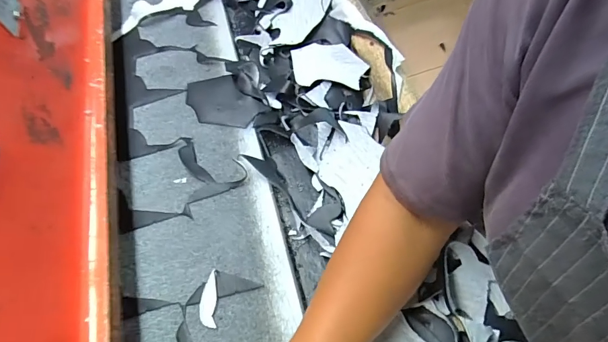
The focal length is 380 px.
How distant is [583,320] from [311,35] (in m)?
0.543

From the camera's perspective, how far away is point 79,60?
1.804 feet

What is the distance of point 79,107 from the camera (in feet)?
1.653

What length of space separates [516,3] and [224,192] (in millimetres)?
392

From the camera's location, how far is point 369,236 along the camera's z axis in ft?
1.170

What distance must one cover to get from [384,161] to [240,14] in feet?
1.684

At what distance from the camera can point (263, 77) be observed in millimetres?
636

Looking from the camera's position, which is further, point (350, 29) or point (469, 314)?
point (350, 29)

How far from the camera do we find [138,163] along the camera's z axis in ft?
1.827

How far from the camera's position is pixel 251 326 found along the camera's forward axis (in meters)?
0.416

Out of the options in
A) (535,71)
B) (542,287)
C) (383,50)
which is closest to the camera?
(535,71)

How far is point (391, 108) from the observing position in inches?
20.57

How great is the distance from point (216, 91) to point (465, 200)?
0.424 metres

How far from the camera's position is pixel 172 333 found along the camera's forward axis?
428 millimetres

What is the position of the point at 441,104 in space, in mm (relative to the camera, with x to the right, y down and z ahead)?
(105, -51, 292)

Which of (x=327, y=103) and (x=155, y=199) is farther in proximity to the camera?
(x=327, y=103)

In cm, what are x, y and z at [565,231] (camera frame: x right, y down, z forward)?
(14.7, 3.4, 21.5)

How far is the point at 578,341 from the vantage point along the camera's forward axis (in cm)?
22.4

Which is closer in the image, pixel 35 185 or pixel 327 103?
pixel 35 185

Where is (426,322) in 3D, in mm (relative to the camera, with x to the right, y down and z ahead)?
(129, 161, 407)

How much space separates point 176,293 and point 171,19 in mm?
507

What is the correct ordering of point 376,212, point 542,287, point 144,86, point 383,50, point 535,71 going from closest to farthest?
point 535,71 < point 542,287 < point 376,212 < point 383,50 < point 144,86

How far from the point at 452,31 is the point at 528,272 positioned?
74.39 inches
